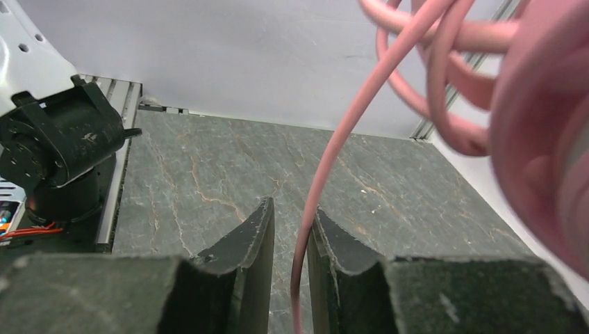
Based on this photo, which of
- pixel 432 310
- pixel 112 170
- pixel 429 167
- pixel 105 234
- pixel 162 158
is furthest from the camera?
pixel 429 167

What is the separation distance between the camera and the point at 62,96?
0.812 ft

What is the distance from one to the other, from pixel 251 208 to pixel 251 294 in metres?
0.37

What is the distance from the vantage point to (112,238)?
0.33 metres

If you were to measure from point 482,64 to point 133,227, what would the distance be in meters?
0.80

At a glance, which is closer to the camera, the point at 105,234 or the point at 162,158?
the point at 105,234

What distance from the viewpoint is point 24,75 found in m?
0.22

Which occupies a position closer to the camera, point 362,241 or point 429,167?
point 362,241

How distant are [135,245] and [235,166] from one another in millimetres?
194

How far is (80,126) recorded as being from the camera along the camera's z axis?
0.822ft

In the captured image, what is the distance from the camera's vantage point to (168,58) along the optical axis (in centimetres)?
55.8

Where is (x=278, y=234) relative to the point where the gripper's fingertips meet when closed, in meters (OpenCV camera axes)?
(-0.018, 0.073, 0.259)

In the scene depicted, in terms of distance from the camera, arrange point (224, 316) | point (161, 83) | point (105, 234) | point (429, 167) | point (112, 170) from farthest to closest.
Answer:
point (429, 167) > point (161, 83) > point (112, 170) > point (105, 234) > point (224, 316)

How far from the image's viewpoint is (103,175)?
37.9 centimetres

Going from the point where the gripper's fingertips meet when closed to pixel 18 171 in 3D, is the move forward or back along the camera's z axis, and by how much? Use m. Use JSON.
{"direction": "forward", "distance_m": 0.093}

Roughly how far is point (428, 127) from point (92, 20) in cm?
79.8

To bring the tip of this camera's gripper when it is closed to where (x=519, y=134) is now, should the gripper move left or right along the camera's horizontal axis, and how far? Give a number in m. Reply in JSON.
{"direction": "right", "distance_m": 0.045}

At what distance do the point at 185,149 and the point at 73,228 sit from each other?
0.652 ft

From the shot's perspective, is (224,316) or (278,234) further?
(278,234)

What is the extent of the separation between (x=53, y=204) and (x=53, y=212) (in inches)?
0.48

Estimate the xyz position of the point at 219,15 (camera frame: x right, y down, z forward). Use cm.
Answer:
(-13.1, -27.0, 53.0)

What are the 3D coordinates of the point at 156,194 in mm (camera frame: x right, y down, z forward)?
(-180, 35, 395)

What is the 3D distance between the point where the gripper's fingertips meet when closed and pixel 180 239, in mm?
256

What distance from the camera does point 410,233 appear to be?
49.6cm

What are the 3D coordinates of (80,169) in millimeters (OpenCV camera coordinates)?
(-183, 1, 255)

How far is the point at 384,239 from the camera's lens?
1.532 ft

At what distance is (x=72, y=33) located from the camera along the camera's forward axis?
49.3 cm
